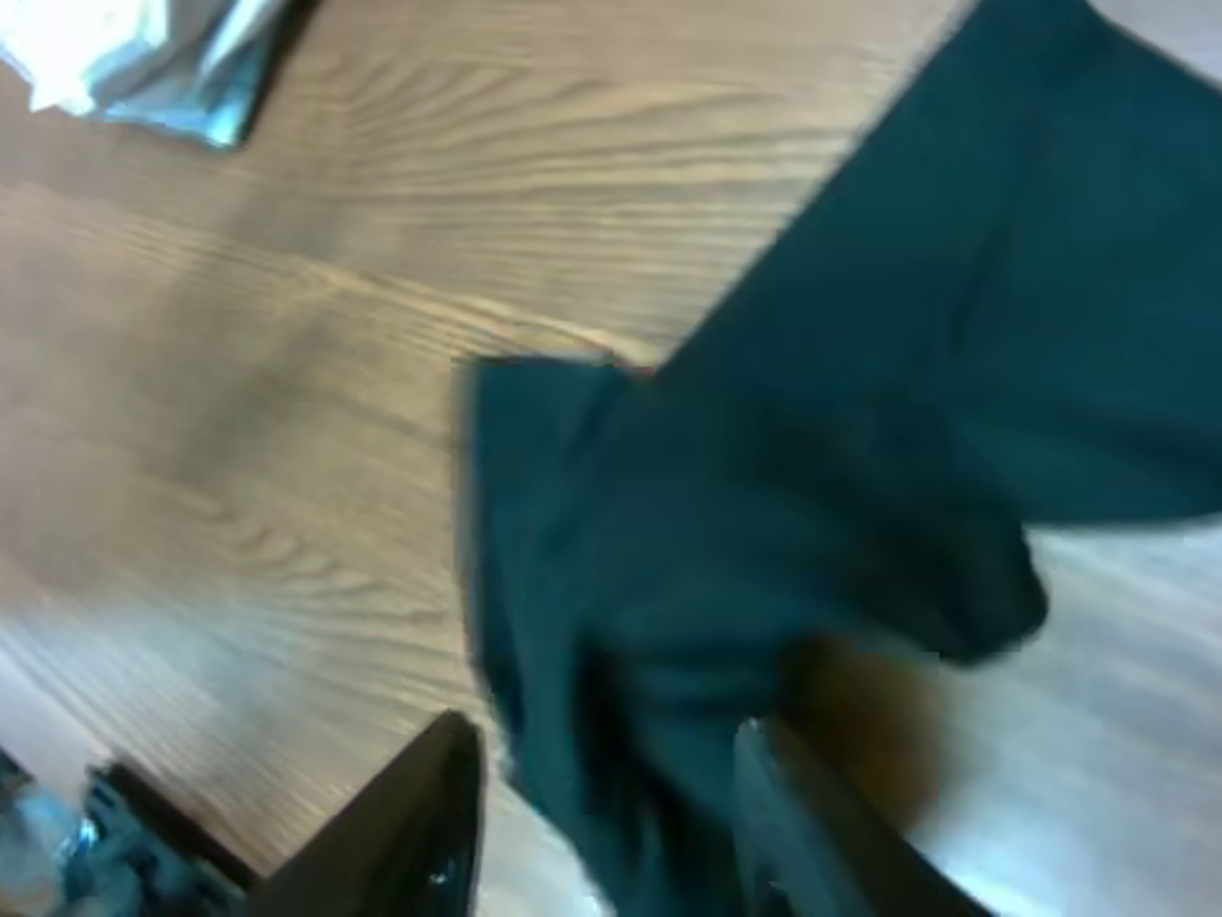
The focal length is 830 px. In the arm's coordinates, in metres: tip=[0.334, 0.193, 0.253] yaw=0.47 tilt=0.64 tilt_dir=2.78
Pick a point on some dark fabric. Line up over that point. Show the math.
Dark fabric: pixel (1075, 322)
Where the gripper would land: (895, 568)
Gap right in the image ≈ 0.060 m
Gap up in the image ≈ 0.089 m
Image right, in the arm's axes = (cos(yaw), sin(yaw)) = (cos(0.47), sin(0.47)) = (0.892, 0.453)
Image up, in the arm's axes = (-sin(yaw), cos(yaw)) = (-0.453, 0.892)
Move = gap right · image right + gap up · image up = 0.060 · (0.892, 0.453) + 0.089 · (-0.453, 0.892) = (0.013, 0.107) m
Goal = tip + move = (0.334, 0.193) + (0.013, 0.107) = (0.347, 0.300) m
Length of the move = √(0.013² + 0.107²) = 0.108 m
Lined up before the move (within 0.02 m)? 0.108 ≥ 0.02, so no
